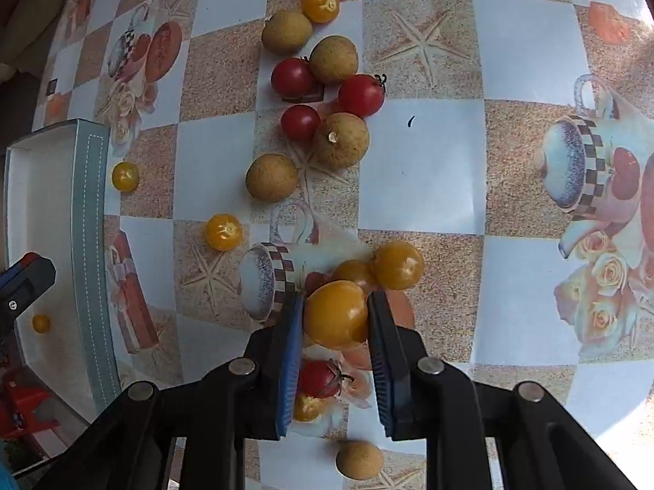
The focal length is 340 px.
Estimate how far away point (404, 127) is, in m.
0.160
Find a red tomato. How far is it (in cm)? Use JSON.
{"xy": [361, 92], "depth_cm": 14.9}
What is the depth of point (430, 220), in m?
0.158
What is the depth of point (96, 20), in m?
0.257
